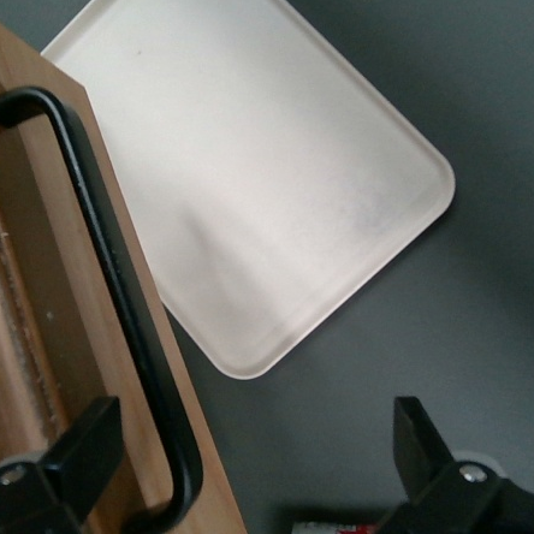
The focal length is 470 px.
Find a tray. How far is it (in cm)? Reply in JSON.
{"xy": [277, 182], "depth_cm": 42.1}
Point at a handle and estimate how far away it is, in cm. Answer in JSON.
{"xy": [23, 104], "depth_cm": 18.1}
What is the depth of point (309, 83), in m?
0.420
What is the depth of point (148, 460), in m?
0.178
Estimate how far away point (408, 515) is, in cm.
7.6
